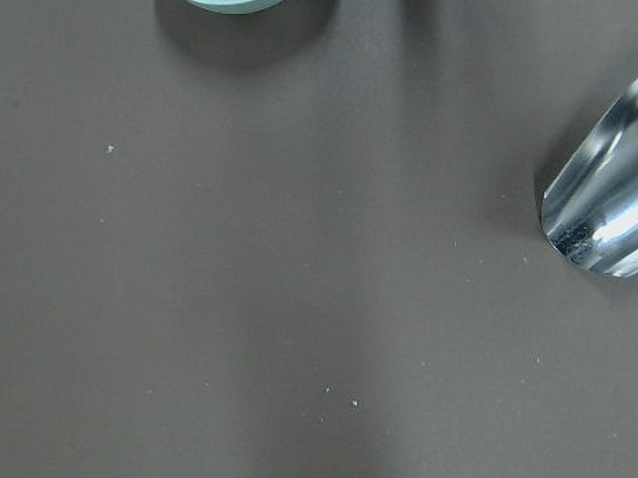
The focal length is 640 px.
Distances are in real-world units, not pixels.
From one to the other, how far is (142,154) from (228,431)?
7.96 inches

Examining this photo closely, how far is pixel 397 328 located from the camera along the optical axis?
1.387 ft

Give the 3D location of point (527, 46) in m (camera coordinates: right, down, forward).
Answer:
(0.137, -0.127, 0.425)

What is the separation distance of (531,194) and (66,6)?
0.36 meters

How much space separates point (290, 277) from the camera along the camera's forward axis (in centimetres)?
43.3

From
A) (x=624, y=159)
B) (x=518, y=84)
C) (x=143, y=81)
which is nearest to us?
(x=624, y=159)

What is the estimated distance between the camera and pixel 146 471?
436 millimetres

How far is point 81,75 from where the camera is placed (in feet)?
1.51

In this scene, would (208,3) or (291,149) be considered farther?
(291,149)

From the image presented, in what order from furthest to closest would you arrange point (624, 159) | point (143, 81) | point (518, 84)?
point (143, 81) > point (518, 84) > point (624, 159)

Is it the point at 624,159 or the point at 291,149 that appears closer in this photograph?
the point at 624,159

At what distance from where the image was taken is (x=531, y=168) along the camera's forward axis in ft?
1.38

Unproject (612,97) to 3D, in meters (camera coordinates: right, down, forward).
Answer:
(0.188, -0.091, 0.417)

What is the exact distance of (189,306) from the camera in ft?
1.44

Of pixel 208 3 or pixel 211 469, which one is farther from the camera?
pixel 211 469

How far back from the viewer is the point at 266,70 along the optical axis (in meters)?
0.44

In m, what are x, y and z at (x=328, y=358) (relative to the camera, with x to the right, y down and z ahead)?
(0.006, 0.079, 0.427)

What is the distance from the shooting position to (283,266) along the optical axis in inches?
17.08

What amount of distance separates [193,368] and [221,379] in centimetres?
2.1

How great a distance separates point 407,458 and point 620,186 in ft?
0.70

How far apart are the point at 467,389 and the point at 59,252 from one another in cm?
29.7

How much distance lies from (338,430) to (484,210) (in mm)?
172

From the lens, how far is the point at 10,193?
0.46 metres
